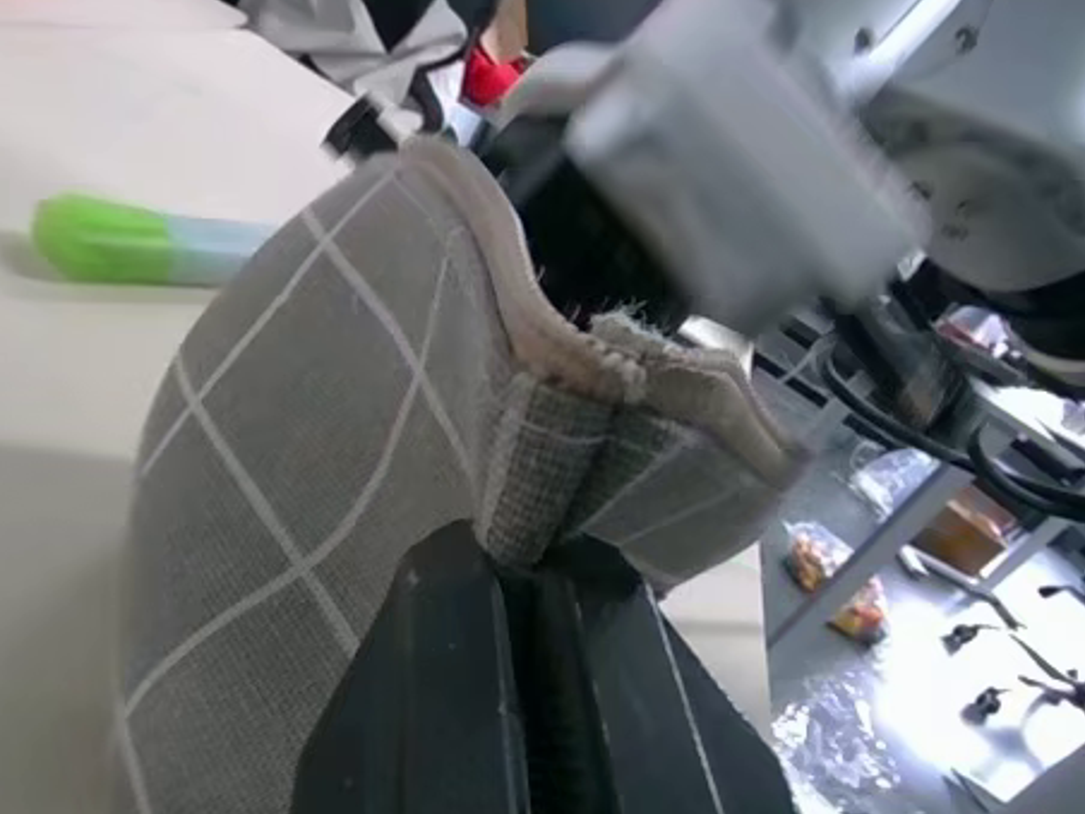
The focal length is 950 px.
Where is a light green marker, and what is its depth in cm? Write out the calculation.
Location: (99, 241)
Edges: (144, 282), (156, 211)
Size in the image = sqrt((156 - 144)**2 + (282 - 211)**2) = 72 px
Actual size ~ 2.3 cm
Depth = focal length * actual size / size in the image = 950 * 2.3 / 72 = 30.3 cm
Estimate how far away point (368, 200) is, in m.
0.148
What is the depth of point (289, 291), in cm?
15.9
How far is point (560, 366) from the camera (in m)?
0.075
